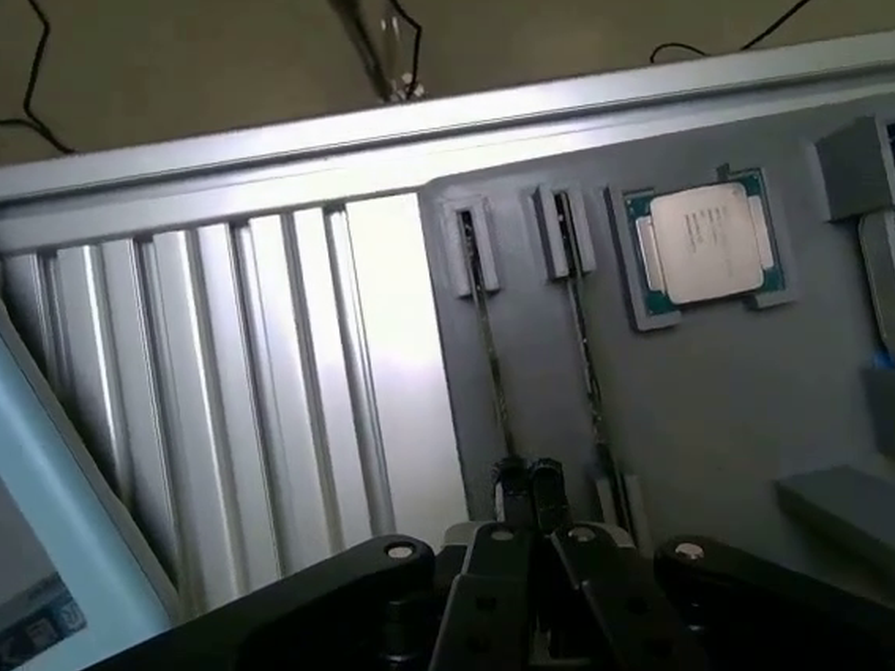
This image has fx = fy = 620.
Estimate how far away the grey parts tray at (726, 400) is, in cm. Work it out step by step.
Actual size ≈ 17.0 cm
Edge pixels: (452, 395), (873, 328)
Size in the image = √((873 - 452)² + (395 - 328)²) = 426 px
Depth = focal length · actual size / size in the image = 620 · 17.0 / 426 = 24.7 cm
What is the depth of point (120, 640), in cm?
20.8
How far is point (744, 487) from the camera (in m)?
0.243
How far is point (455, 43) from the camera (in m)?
1.115
